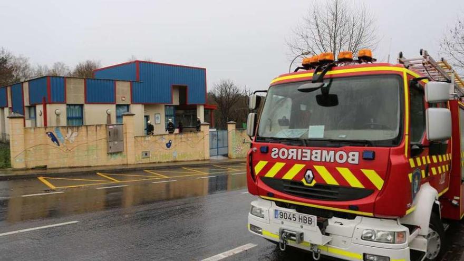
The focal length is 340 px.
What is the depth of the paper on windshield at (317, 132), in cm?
414.5
